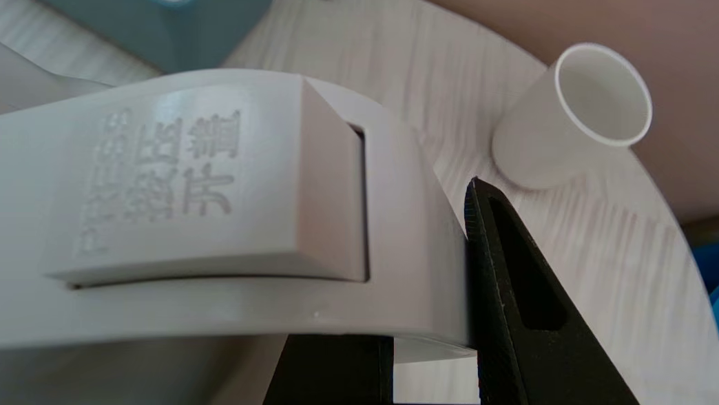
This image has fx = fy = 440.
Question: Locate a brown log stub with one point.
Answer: This photo doesn't show any brown log stub.

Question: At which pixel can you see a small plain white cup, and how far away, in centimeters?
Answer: <570, 121>, 26.9 cm

